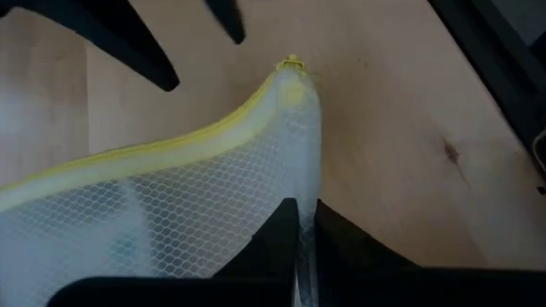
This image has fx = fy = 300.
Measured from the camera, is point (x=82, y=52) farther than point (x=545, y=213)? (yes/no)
yes
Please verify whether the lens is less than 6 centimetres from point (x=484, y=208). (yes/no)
no
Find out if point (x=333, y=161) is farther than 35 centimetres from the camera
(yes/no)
no
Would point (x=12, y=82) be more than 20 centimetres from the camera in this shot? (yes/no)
yes
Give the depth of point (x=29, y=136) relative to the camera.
28.7 centimetres
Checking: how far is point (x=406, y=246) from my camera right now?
13.6 centimetres
